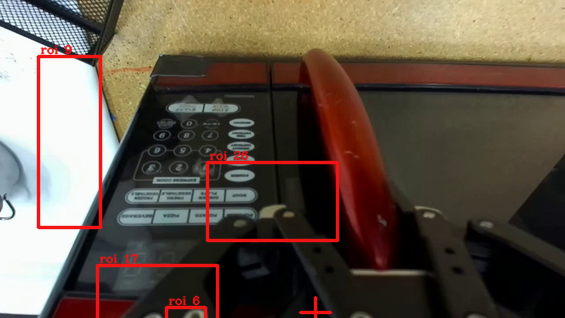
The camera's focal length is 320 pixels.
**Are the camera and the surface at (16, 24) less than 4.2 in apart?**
no

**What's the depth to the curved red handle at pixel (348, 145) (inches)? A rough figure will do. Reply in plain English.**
Roughly 6 in from the viewpoint.

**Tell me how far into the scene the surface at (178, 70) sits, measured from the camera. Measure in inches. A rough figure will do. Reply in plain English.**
About 11 in from the camera.

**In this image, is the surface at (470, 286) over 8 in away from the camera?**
no

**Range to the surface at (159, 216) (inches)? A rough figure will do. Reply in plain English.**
About 7 in.

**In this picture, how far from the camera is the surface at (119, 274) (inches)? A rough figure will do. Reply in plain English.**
Somewhere near 6 in.

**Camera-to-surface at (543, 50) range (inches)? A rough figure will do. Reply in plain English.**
13 in or so.

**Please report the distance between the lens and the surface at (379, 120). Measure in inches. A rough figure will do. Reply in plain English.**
Around 9 in.

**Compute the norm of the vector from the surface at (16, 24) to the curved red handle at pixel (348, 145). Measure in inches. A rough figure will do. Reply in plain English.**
Just about 11 in.

